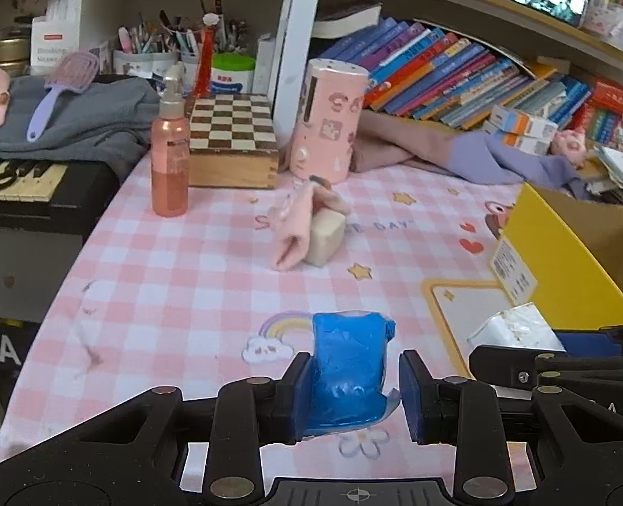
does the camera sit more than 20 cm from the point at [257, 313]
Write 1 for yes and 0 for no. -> 1
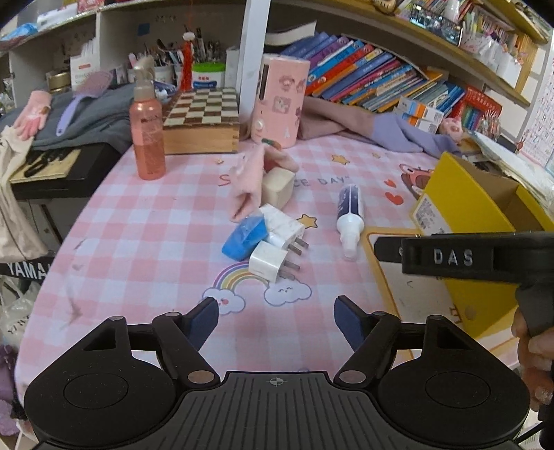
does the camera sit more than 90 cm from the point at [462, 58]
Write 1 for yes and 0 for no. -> 0
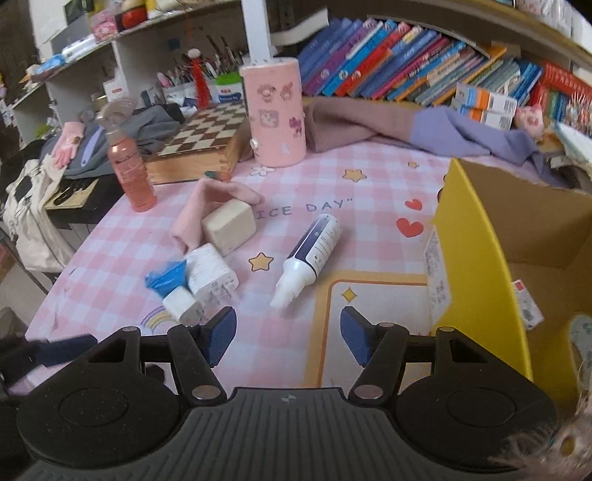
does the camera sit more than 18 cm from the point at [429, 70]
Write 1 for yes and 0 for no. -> 1
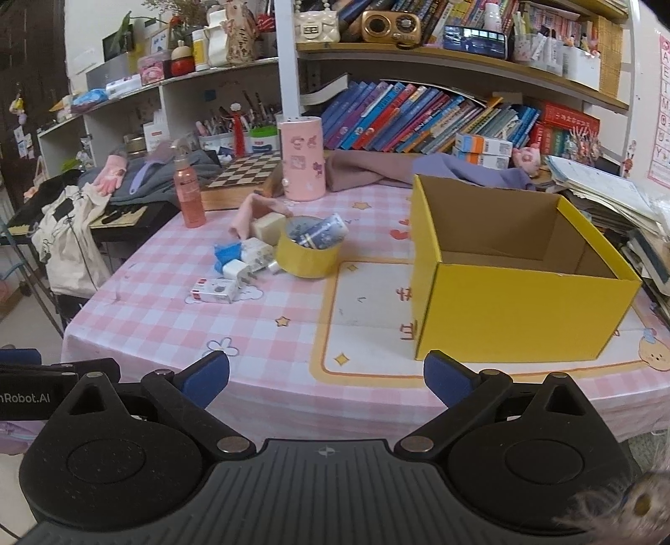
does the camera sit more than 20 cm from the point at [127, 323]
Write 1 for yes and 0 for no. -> 1
